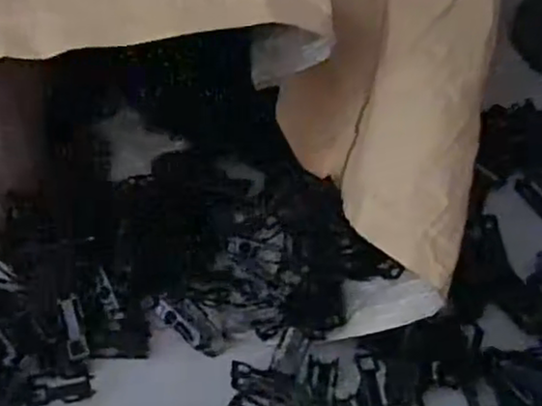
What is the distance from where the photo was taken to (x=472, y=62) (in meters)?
0.448

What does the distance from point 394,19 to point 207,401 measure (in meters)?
0.271

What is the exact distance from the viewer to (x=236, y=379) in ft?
1.393

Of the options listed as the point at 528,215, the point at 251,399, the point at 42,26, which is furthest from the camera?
the point at 528,215

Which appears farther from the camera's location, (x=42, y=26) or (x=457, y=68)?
(x=457, y=68)

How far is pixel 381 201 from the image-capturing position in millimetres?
419

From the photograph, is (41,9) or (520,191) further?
(520,191)

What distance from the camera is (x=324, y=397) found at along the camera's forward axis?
0.420m

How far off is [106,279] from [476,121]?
0.253m

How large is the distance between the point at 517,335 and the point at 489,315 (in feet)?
0.074

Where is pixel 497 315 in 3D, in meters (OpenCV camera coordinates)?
(0.153, 0.076, 0.463)

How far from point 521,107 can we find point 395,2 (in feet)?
0.605

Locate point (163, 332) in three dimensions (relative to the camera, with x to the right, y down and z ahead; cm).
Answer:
(-6.9, 8.3, 43.5)

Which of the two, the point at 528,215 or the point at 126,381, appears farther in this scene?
the point at 528,215

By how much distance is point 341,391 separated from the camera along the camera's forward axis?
426 mm

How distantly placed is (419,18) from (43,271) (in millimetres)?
290

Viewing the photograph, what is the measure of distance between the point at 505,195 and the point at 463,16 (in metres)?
0.165

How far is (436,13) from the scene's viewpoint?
0.458 m

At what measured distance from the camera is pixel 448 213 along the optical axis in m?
0.405

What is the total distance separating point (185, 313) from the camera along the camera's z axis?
44.1 cm

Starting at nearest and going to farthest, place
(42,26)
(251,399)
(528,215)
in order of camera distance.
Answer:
(42,26), (251,399), (528,215)

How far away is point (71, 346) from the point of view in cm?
42.4

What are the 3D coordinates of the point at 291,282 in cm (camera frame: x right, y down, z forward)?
(1.3, 5.3, 45.7)
